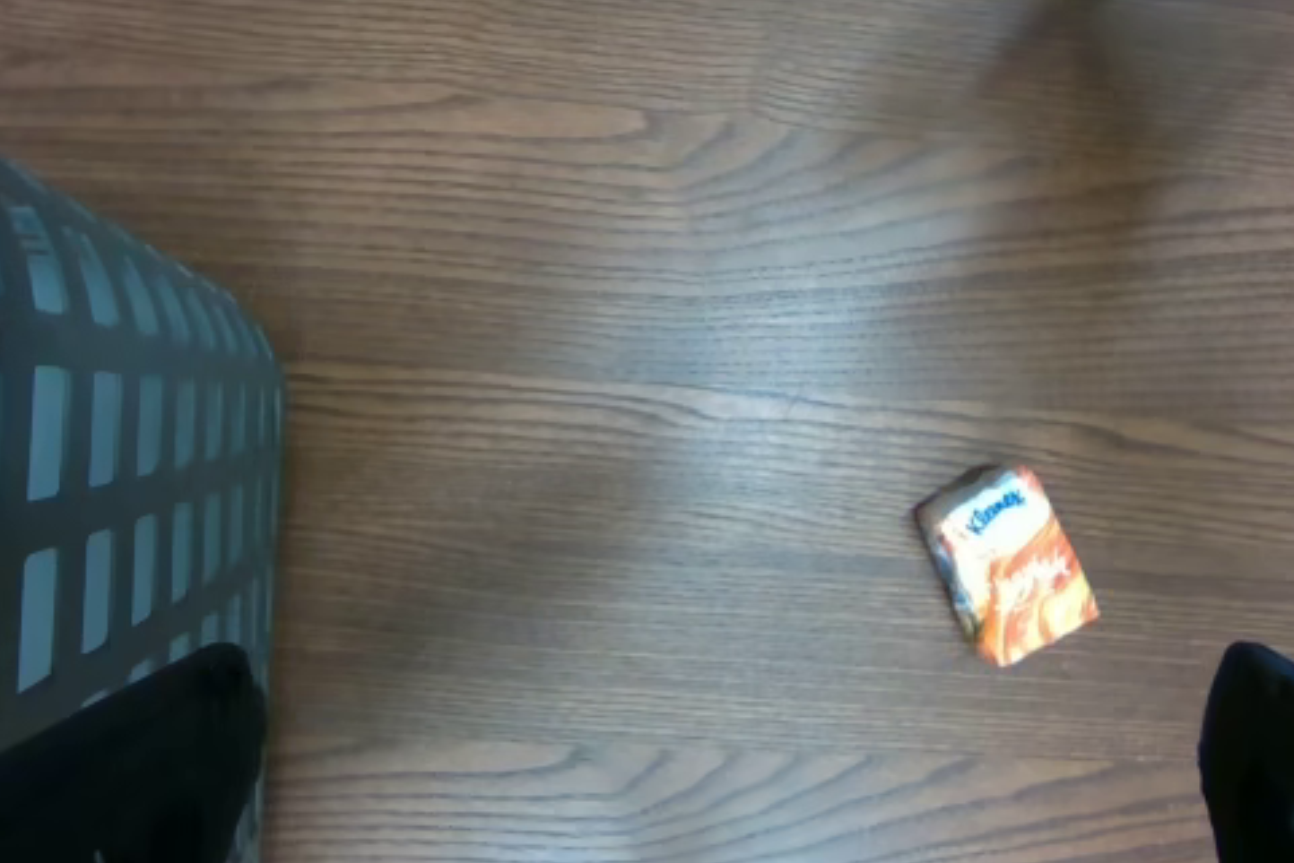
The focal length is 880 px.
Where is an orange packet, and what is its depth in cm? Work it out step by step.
Location: (1002, 555)
Edges: (948, 589), (1061, 533)
Size in pixels = sqrt((1061 - 948)**2 + (589 - 533)**2) = 126 px
Real size ~ 5.4 cm
Depth = focal length * real size / size in pixels = 880 * 5.4 / 126 = 37.7 cm
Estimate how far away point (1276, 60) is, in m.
0.422
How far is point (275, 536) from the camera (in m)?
0.368
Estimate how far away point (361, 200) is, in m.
0.382
